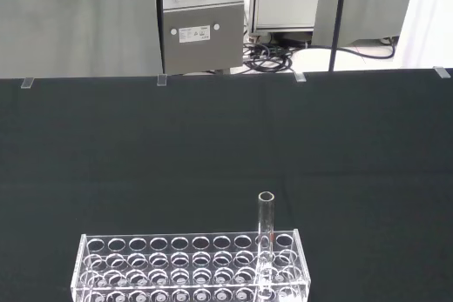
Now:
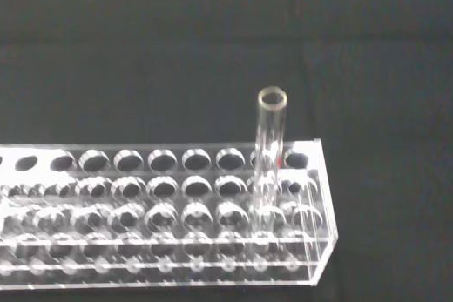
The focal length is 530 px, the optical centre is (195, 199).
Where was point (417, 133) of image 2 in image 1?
[365, 232]
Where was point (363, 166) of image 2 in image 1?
[330, 252]
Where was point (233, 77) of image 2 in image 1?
[240, 199]
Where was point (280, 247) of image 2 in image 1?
[276, 293]
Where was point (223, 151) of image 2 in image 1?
[238, 236]
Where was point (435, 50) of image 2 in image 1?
[375, 182]
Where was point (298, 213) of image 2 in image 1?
[286, 271]
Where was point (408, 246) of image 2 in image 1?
[362, 300]
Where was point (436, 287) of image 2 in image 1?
out of view
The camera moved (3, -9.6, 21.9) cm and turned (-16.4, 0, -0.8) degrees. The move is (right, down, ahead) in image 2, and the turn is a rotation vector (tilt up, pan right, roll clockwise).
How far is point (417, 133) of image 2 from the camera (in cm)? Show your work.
Match in image 1: (365, 232)
Lens distortion: small
Corrected for the turn = (365, 232) rotated by (16.4, 0, 0.8) degrees = (370, 81)
Parallax in y = 81 − 133 = -52 px
Pixels from centre = 81 − 199 = -118 px
Depth = (focal length × move down − pixels from centre × move ahead) / parallax = (530 × (-9.6) − (-118) × 21.9) / (-52) = (-5088 − (-2584.2)) / (-52) = -2503.8 / (-52) = 48.2 cm
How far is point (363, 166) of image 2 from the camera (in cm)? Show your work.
Match in image 1: (330, 252)
Lens distortion: small
Corrected for the turn = (330, 252) rotated by (16.4, 0, 0.8) degrees = (332, 101)
Parallax in y = 101 − 166 = -65 px
Pixels from centre = 101 − 199 = -98 px
Depth = (focal length × move down − pixels from centre × move ahead) / parallax = (530 × (-9.6) − (-98) × 21.9) / (-65) = (-5088 − (-2146.2)) / (-65) = -2941.8 / (-65) = 45.3 cm
